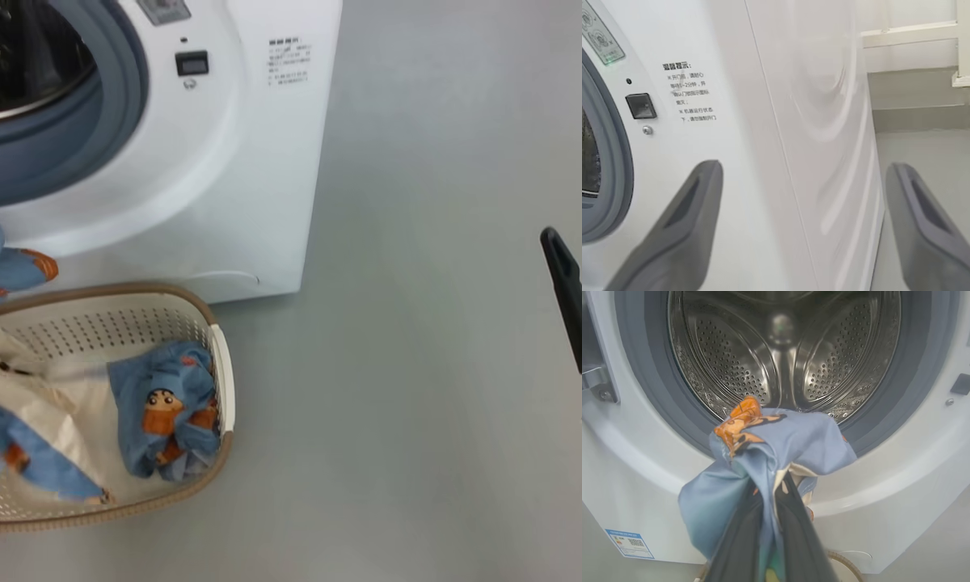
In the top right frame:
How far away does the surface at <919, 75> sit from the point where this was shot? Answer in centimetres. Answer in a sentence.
The surface at <919, 75> has a depth from the camera of 125.7 cm.

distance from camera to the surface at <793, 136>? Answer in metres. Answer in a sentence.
From where the picture was taken, the surface at <793, 136> is about 0.379 m away.

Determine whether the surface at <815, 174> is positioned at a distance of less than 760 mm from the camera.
yes

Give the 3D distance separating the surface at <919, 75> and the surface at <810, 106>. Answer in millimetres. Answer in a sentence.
The surface at <919, 75> and the surface at <810, 106> sit about 940 mm from each other.

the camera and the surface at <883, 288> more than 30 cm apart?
yes

